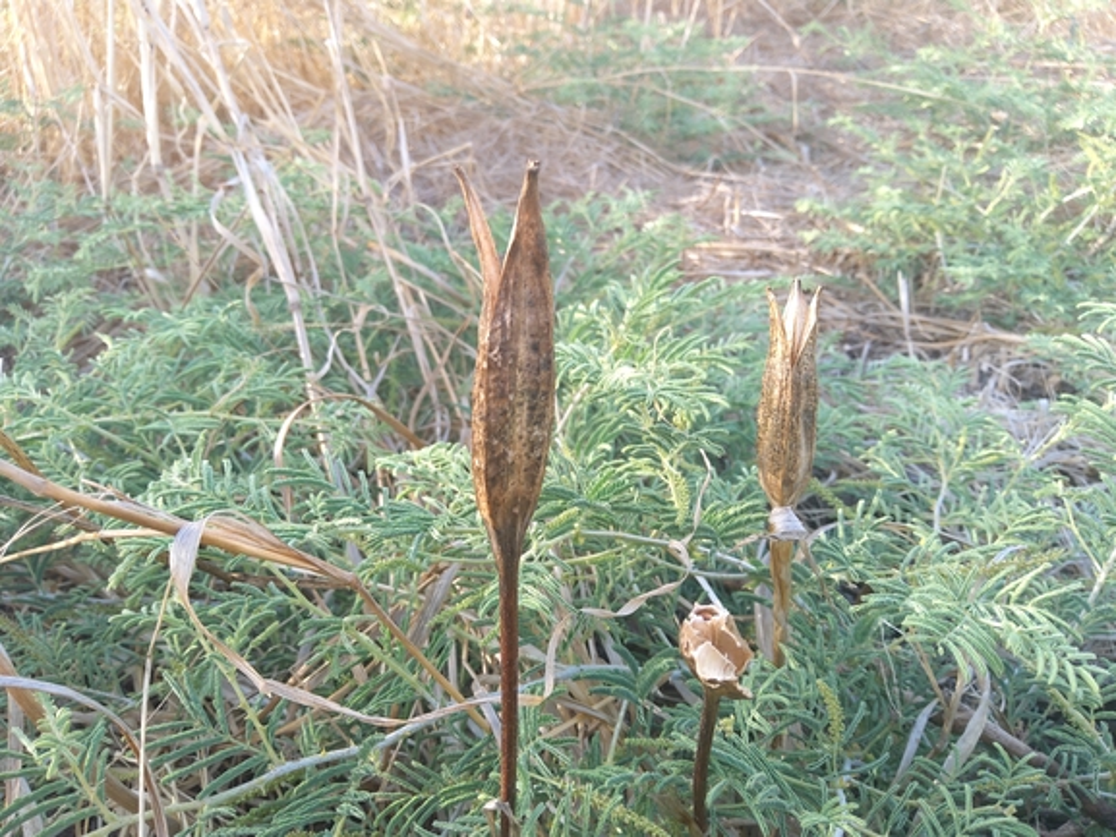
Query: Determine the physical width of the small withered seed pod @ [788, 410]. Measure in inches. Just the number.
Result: 0.6
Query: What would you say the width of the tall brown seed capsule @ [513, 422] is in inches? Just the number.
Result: 0.6
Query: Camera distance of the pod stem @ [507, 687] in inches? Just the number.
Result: 12.5
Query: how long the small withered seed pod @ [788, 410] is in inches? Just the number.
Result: 2.5
